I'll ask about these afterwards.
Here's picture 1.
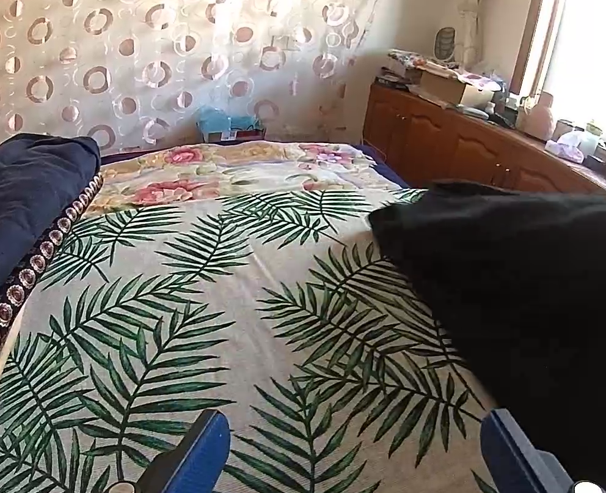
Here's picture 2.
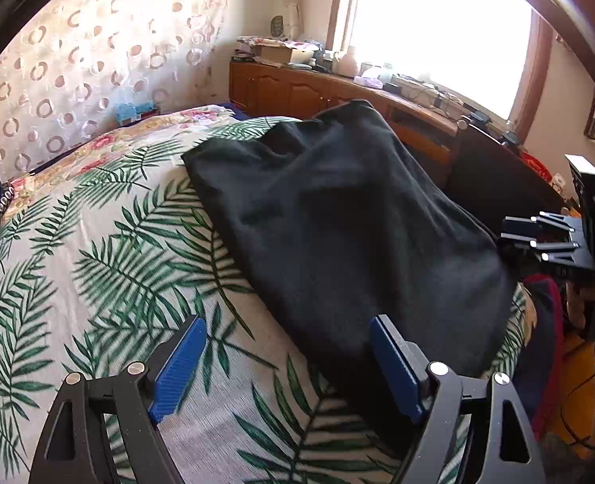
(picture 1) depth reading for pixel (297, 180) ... 1.20 m.
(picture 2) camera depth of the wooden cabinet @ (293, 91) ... 1.43 m.
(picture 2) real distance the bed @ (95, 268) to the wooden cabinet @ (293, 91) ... 1.65 m.
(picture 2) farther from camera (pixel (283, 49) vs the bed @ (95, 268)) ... Pixel (283, 49).
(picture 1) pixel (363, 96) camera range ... 2.20 m.
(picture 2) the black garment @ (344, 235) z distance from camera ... 0.18 m.
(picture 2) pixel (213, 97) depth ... 1.77 m.
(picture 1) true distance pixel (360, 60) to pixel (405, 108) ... 0.44 m.
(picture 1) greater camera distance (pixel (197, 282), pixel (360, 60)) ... Pixel (360, 60).
